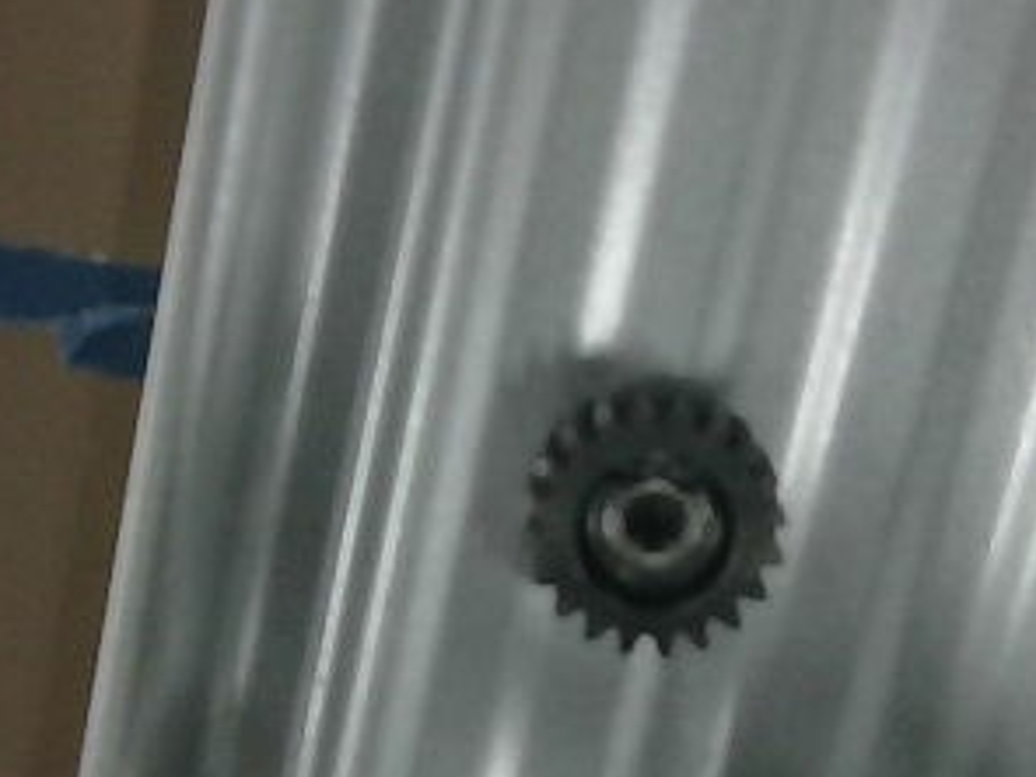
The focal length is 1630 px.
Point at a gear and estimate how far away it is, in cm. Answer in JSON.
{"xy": [652, 484], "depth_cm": 13.4}
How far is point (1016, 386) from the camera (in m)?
0.141
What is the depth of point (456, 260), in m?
0.141
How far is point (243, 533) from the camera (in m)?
0.146
